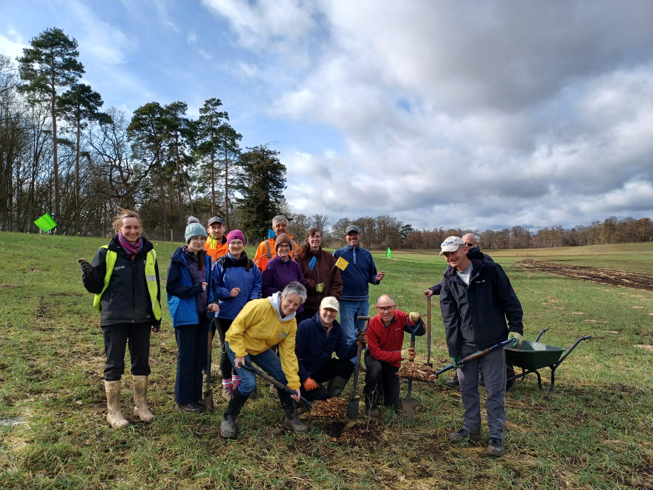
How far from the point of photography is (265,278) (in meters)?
4.67

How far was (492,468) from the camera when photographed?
10.3ft

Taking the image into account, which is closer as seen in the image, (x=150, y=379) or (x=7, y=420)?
(x=7, y=420)

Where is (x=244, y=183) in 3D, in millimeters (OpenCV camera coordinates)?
(-7637, -5719, 33219)

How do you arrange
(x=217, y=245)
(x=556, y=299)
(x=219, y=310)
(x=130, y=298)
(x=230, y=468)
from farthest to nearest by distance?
1. (x=556, y=299)
2. (x=217, y=245)
3. (x=219, y=310)
4. (x=130, y=298)
5. (x=230, y=468)

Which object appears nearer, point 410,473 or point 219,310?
point 410,473

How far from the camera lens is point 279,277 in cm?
464

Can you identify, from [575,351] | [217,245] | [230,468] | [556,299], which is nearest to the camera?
[230,468]

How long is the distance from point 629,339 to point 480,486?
7.49 metres

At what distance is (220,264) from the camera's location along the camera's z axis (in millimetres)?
4340

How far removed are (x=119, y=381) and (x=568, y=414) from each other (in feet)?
16.4

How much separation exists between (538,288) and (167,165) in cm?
2931

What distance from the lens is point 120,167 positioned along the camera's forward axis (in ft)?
104

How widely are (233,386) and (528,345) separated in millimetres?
4147

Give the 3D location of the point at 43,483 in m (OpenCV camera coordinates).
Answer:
(-2.08, 1.76, 2.64)

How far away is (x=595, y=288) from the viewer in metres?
18.1

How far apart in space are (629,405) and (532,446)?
1967 millimetres

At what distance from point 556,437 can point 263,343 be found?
3143 millimetres

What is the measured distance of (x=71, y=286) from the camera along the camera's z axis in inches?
407

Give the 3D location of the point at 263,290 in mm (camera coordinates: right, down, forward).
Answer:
(-823, 591, 4645)

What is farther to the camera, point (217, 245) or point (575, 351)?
point (575, 351)

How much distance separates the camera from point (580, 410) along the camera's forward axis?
434cm

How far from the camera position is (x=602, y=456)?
3320mm
